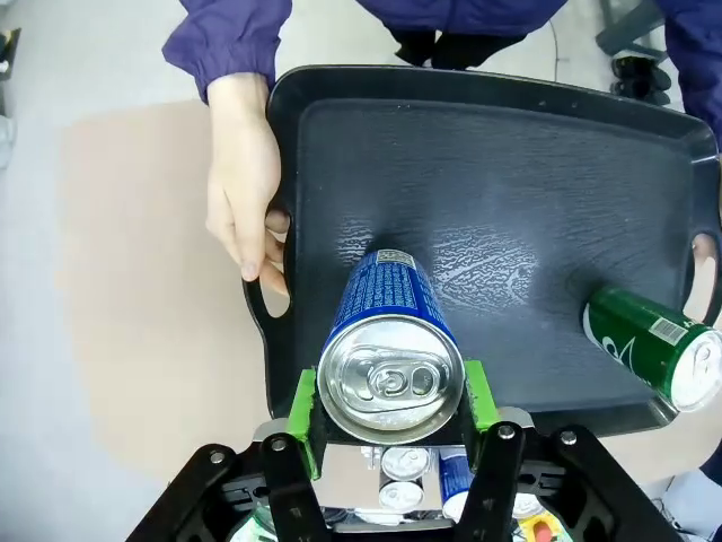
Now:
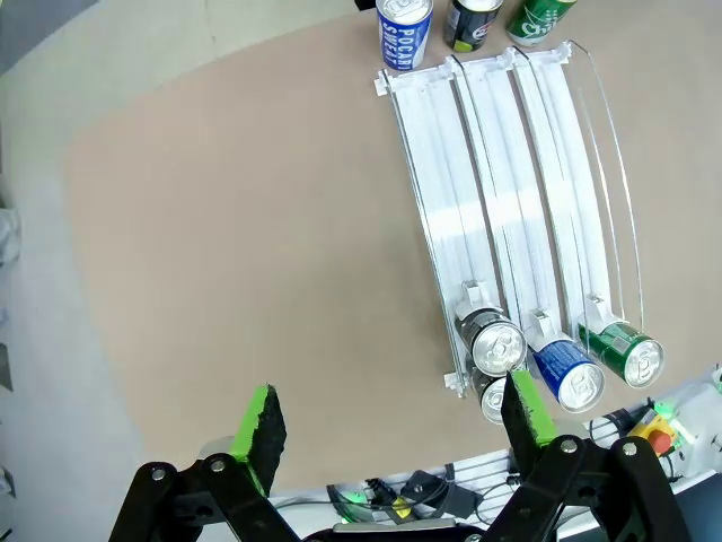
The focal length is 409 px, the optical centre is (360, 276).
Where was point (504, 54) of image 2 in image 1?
hidden
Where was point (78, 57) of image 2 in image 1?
out of view
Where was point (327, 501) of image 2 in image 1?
hidden
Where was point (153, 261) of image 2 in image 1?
[128, 278]
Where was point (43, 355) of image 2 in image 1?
[9, 268]
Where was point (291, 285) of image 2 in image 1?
[247, 342]
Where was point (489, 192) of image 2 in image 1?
hidden
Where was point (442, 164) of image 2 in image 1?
hidden
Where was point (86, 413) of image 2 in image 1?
[36, 335]
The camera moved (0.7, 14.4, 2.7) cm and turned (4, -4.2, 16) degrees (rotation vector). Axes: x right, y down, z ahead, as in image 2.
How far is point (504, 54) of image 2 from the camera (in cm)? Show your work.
In image 1: hidden, so can't triangulate
Depth ≈ 41.2 cm
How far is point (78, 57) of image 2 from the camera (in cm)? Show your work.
In image 1: out of view, so can't triangulate
Depth ≈ 132.1 cm
